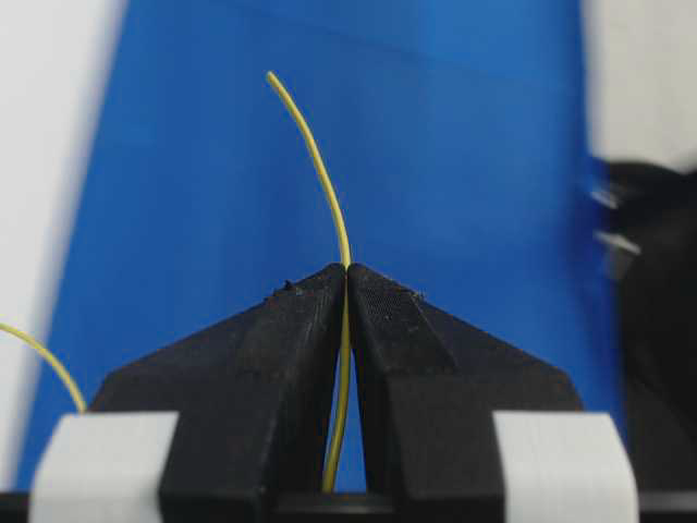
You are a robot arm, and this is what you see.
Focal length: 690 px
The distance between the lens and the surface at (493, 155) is 16 inches.
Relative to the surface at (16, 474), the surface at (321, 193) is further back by 4 inches.
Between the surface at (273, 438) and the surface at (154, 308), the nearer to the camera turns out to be the surface at (273, 438).
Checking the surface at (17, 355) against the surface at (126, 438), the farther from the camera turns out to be the surface at (17, 355).
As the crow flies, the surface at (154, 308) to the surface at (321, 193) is 4 inches.
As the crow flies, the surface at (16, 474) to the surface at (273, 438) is 9 inches.
